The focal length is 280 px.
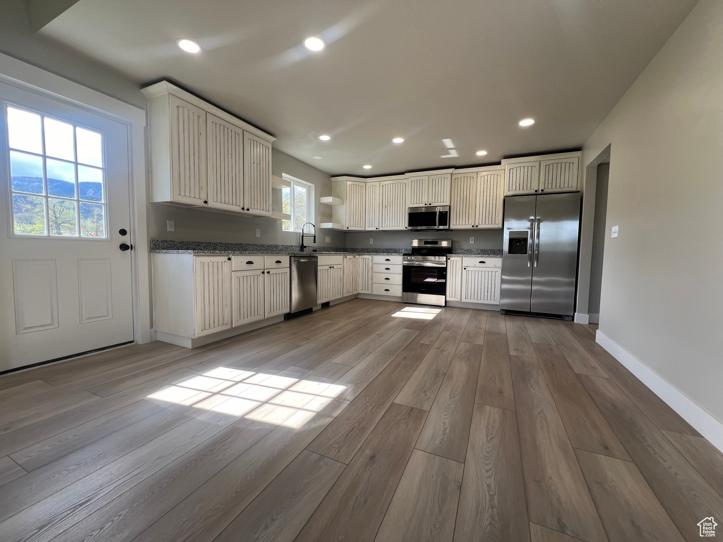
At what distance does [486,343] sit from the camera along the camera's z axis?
2842mm

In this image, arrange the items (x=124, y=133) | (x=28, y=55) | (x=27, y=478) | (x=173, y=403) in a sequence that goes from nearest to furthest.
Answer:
(x=27, y=478)
(x=173, y=403)
(x=28, y=55)
(x=124, y=133)

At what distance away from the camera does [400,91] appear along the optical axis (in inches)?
101

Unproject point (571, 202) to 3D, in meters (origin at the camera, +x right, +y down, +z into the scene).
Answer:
(2.80, -0.92, 3.81)

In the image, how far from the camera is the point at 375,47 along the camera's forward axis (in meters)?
2.03

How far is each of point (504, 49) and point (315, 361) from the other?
270cm

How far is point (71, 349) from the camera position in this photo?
227 centimetres

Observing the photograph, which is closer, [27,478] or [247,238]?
[27,478]

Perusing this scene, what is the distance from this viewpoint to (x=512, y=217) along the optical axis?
4.15 meters

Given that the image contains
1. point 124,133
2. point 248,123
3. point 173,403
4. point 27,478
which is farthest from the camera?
point 248,123

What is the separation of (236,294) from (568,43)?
3391 millimetres

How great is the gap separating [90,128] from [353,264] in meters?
3.77

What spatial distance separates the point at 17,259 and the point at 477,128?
4279 millimetres

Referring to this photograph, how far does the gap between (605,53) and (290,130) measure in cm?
298

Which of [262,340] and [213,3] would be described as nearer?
[213,3]

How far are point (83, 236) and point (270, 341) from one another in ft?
5.71

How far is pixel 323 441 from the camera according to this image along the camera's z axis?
4.33 ft

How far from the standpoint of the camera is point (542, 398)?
5.75ft

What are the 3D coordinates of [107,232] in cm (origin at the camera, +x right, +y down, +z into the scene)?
(-218, -33, 245)

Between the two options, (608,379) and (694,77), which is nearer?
(694,77)

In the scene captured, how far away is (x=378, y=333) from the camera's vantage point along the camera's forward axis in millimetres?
3105

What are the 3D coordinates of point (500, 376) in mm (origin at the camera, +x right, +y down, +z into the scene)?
(1007, 765, 2061)

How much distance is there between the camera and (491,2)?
1.66 metres
